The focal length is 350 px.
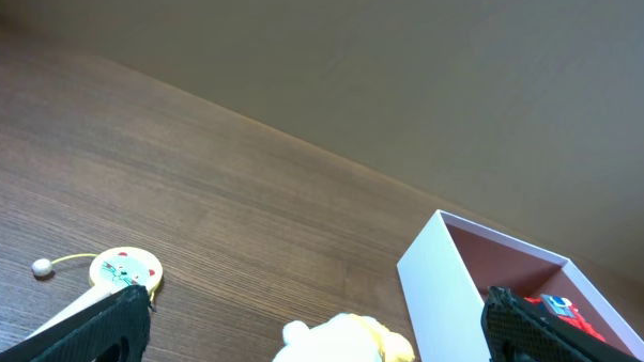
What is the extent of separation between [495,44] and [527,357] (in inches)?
22.13

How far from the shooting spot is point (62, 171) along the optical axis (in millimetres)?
331

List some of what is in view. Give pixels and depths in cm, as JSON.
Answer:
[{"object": "duck", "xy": [345, 345], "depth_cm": 20.9}]

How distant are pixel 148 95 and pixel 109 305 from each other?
1.709 ft

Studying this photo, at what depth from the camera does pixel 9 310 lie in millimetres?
217

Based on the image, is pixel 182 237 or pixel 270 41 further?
pixel 270 41

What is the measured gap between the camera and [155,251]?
29.9cm

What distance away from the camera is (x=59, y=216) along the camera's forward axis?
0.944ft

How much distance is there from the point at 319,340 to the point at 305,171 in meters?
0.338

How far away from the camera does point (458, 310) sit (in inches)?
11.37

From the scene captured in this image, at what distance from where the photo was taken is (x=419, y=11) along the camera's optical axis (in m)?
0.514

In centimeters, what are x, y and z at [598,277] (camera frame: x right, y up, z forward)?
(52.4, -18.3, 65.5)

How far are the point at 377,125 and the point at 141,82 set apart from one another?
0.394 meters

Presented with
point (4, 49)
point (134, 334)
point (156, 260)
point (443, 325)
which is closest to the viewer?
point (134, 334)

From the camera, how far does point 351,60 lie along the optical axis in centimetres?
55.3

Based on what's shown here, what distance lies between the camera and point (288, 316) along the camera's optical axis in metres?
0.299

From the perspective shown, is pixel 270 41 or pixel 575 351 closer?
pixel 575 351

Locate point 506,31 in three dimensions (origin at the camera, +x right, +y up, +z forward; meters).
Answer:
(0.278, 0.226, 0.521)
